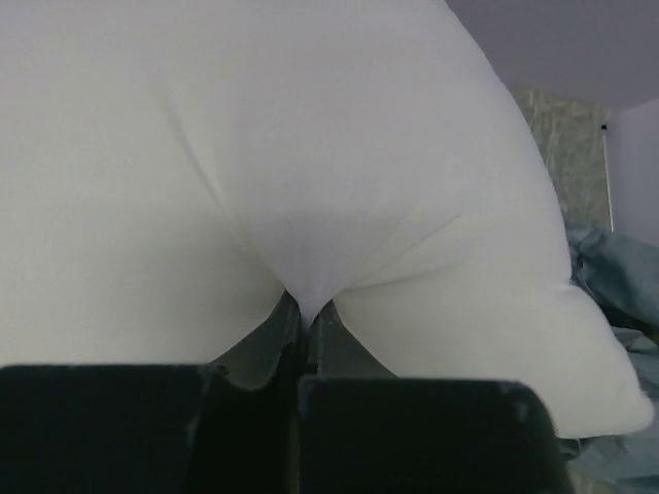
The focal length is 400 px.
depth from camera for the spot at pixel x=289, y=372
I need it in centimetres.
Around 8 centimetres.
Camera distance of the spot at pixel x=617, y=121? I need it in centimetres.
Roughly 68 centimetres.
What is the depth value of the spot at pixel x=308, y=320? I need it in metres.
It's roughly 0.11 metres from the lens.
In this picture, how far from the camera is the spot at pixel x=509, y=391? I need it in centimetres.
Somewhere near 3 centimetres.
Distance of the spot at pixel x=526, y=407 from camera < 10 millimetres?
nope
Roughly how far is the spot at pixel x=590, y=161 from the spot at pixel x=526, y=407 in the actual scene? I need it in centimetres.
About 73 centimetres.
